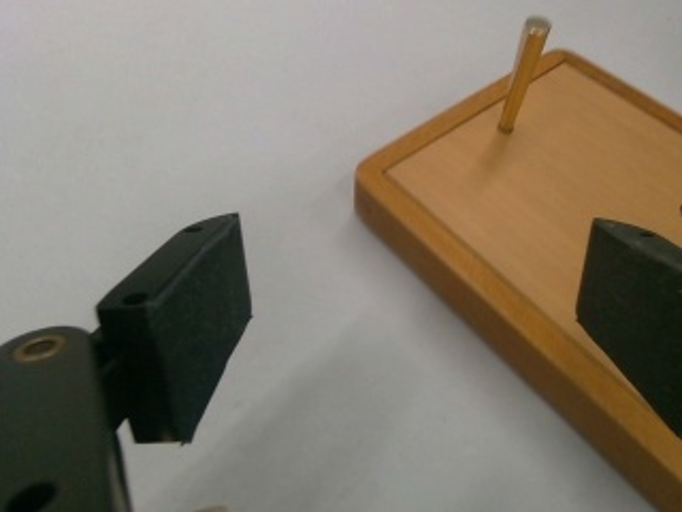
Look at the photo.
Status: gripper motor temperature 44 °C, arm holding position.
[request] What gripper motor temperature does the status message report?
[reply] The gripper motor temperature is reported as 44 °C.
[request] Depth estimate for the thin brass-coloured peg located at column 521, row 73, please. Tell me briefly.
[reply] Estimated at 15.3 centimeters.
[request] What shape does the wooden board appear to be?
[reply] It appears to be rectangular, with a rounded corner and a raised rim.
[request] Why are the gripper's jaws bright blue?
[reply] They're not blue; they're black.
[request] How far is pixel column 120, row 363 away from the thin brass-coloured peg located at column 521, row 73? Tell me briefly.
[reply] Somewhere around 14.7 centimeters.
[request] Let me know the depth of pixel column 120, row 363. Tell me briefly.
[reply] Looks like 7.5 centimeters.
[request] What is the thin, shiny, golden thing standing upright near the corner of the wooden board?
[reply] It is a thin metallic-looking peg.
